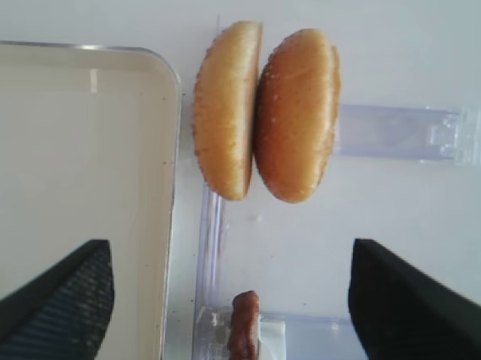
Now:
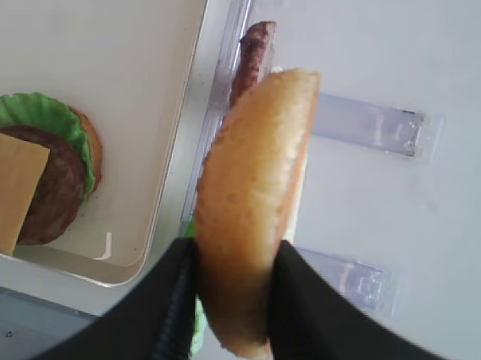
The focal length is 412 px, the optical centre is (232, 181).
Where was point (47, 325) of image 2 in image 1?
out of view
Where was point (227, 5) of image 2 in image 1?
[192, 233]
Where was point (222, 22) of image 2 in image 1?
[190, 252]
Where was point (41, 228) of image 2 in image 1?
out of view
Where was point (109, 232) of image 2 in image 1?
out of view
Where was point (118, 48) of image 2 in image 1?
hidden
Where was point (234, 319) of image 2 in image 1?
moved
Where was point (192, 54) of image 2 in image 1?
[162, 297]
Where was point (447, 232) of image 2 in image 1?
out of view
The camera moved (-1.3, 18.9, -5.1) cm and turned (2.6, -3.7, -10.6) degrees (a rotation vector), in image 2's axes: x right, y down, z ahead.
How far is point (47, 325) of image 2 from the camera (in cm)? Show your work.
Same point in image 1: out of view, so can't triangulate
Depth by eye ≈ 64.7 cm
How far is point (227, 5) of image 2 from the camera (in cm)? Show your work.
Same point in image 1: (192, 233)
Lens distortion: small
With the camera's turn undone = (192, 233) rotated by (-2.6, 3.7, 10.6) degrees = (208, 246)
Shift in y = 246 − 5 = 241 px
Pixels from centre = 246 − 181 = 65 px
Depth = (focal length × move down − pixels from centre × move ahead) ÷ shift = (412 × 18.9 − 65 × (-5.1)) ÷ 241 = (7786.8 − (-331.5)) ÷ 241 = 8118.3 ÷ 241 = 33.7 cm
